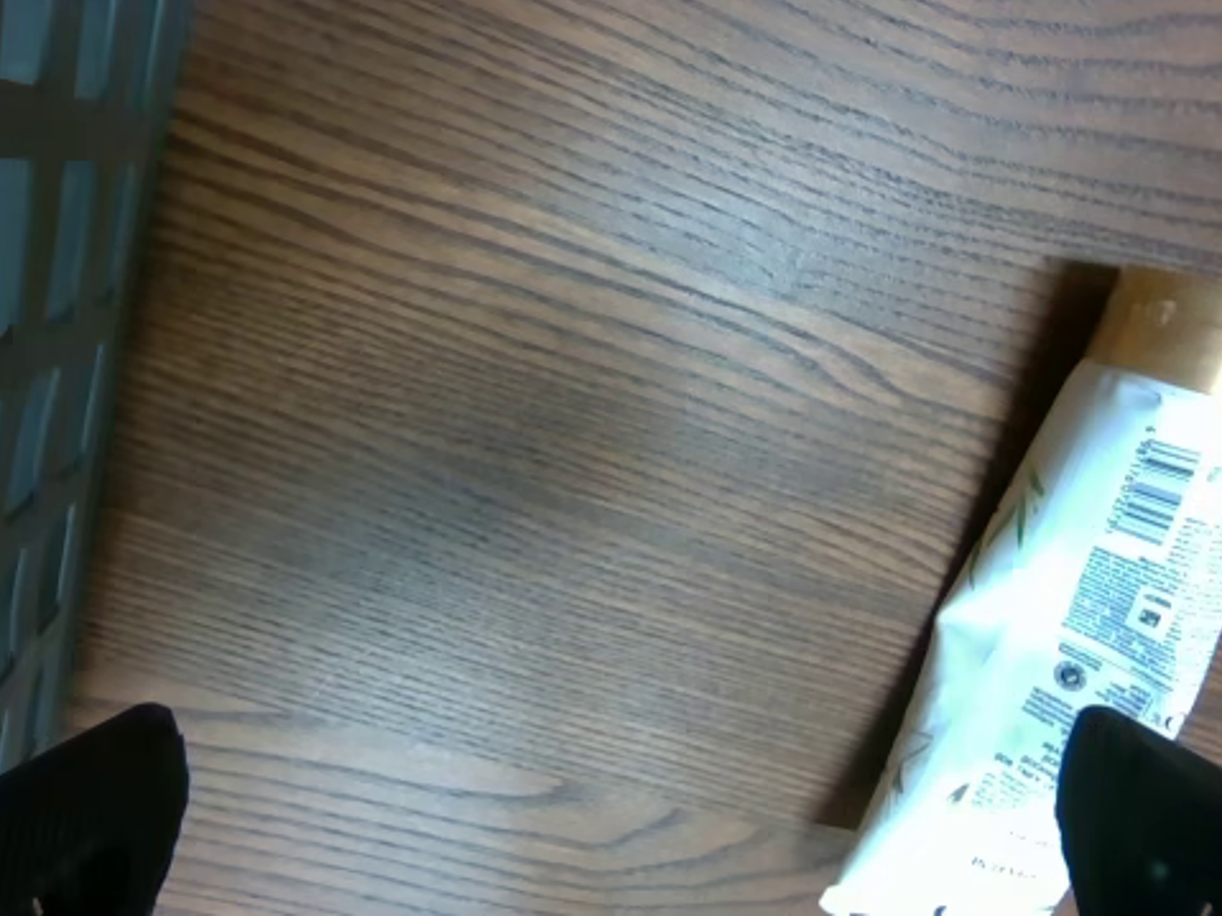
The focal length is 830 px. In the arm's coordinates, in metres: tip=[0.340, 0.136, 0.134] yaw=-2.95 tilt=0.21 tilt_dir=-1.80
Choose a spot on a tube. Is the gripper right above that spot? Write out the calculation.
Tube: pixel (1077, 623)
Spot straight below the gripper: (562, 444)
Gap right in the image ≈ 0.149 m
Gap up in the image ≈ -0.051 m
Image right, in the arm's axes = (cos(yaw), sin(yaw)) = (cos(-2.95), sin(-2.95)) = (-0.982, -0.190)
Image up, in the arm's axes = (-sin(yaw), cos(yaw)) = (0.190, -0.982)
Move = gap right * image right + gap up * image up = 0.149 * (-0.982, -0.190) + (-0.051) * (0.190, -0.982) = (-0.156, 0.022) m
New position = tip + move = (0.340, 0.136) + (-0.156, 0.022) = (0.184, 0.158) m
Length of the move = sqrt((-0.156)^2 + 0.022^2) = 0.158 m
Lined up (within 0.02 m)? 0.158 >= 0.02, so no
